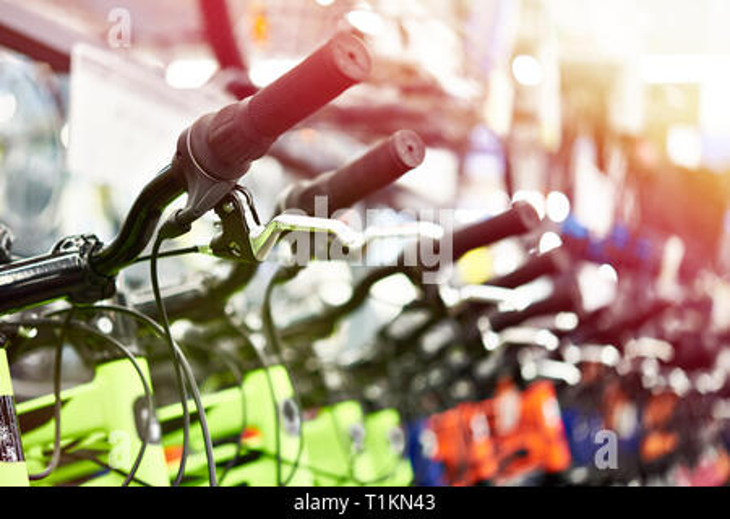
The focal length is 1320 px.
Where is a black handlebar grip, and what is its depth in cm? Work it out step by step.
Position in the image: (276, 107)
Edge pixels: (198, 162), (365, 47)
Size in the image = √((365 - 198)² + (162 - 47)²) = 203 px
Physical size ≈ 12.2 cm
Distance from the camera = focal length · physical size / size in the image = 1320 · 12.2 / 203 = 79.3 cm
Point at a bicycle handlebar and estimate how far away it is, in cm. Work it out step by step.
Position in the image: (359, 175)
Edge pixels: (281, 211), (424, 145)
Size in the image = √((424 - 281)² + (211 - 145)²) = 157 px
Physical size ≈ 11.3 cm
Distance from the camera = focal length · physical size / size in the image = 1320 · 11.3 / 157 = 95.0 cm
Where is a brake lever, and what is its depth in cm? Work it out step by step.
Position in the image: (268, 235)
Edge pixels: (221, 229), (443, 234)
Size in the image = √((443 - 221)² + (234 - 229)²) = 222 px
Physical size ≈ 14.3 cm
Distance from the camera = focal length · physical size / size in the image = 1320 · 14.3 / 222 = 85.0 cm
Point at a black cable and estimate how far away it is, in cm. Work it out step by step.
Position in the image: (179, 378)
Edge pixels: (156, 239), (214, 485)
Size in the image = √((214 - 156)² + (485 - 239)²) = 253 px
Physical size ≈ 17.7 cm
Distance from the camera = focal length · physical size / size in the image = 1320 · 17.7 / 253 = 92.3 cm
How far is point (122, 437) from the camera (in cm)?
104.2
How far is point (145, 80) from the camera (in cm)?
140.6
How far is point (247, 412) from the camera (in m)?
1.237
